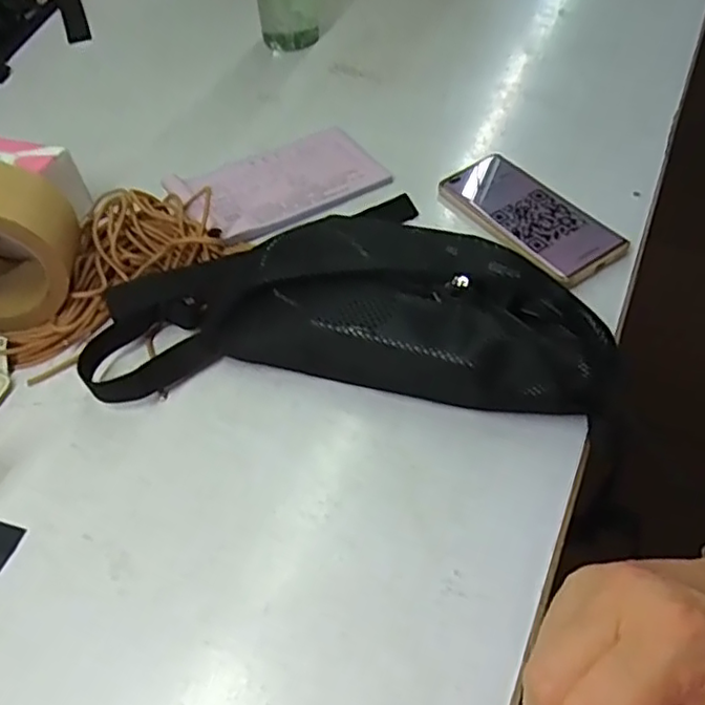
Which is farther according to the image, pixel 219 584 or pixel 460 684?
pixel 219 584

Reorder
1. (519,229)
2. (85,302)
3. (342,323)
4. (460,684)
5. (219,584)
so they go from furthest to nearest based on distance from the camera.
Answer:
(519,229) → (85,302) → (342,323) → (219,584) → (460,684)

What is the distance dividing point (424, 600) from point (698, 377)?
48.68 inches

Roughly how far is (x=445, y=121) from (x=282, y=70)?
20.4cm

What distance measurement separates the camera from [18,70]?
804 mm

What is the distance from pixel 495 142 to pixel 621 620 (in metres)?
0.527

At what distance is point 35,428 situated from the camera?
46.1 cm

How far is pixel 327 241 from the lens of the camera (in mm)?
485

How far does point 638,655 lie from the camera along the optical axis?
0.692 feet

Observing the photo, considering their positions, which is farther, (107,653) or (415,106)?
(415,106)

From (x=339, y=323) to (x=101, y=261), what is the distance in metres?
0.225

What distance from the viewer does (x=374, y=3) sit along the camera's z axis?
80.0cm

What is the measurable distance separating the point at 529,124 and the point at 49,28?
62.9cm

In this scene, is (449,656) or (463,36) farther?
(463,36)

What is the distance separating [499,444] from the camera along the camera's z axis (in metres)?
0.431

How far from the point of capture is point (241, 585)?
38.4cm

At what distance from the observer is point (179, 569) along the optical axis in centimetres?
39.1

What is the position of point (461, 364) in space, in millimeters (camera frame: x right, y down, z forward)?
(71, 8, 420)

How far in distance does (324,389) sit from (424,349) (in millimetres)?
86

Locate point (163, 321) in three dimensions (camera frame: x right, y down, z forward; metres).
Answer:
(-0.149, -0.024, 0.508)

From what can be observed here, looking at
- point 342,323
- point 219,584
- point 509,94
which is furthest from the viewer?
point 509,94

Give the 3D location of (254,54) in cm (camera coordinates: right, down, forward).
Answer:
(-12.3, -37.4, 80.7)

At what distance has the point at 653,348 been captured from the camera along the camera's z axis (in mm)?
1405
